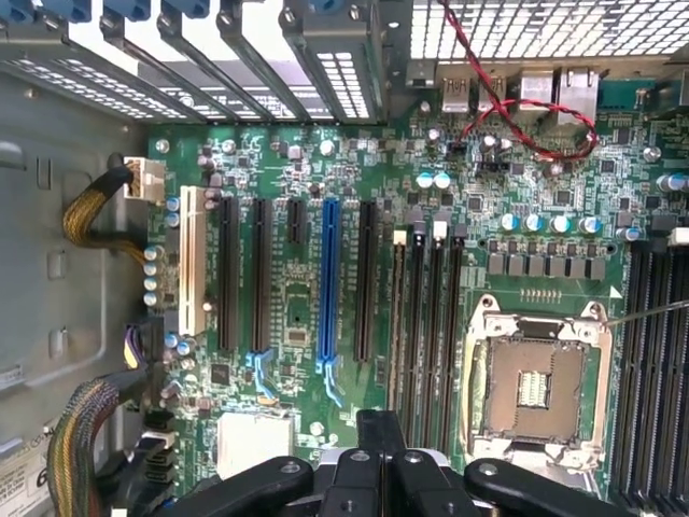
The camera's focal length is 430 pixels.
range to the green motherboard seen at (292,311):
252 millimeters
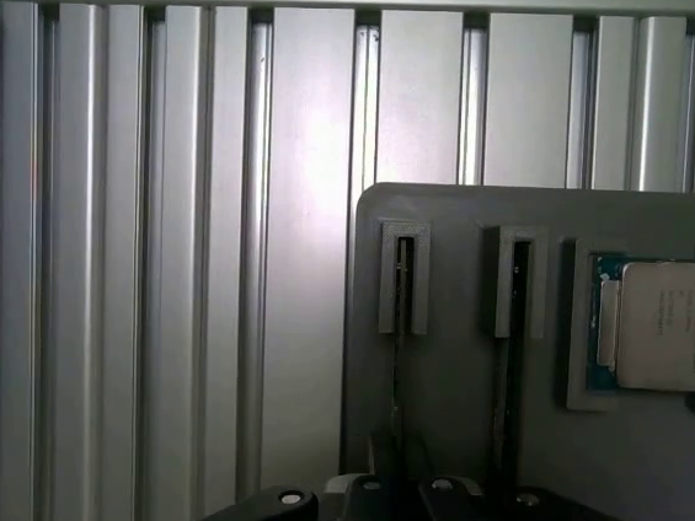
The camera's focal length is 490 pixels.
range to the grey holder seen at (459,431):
169 millimeters
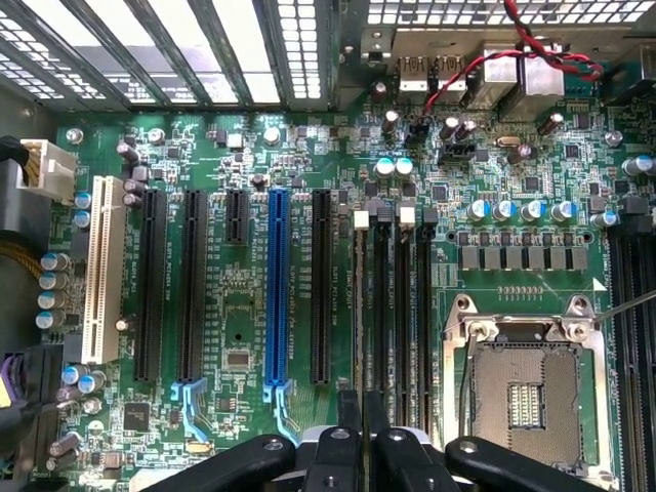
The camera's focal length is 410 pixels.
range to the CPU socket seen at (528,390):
188 millimeters
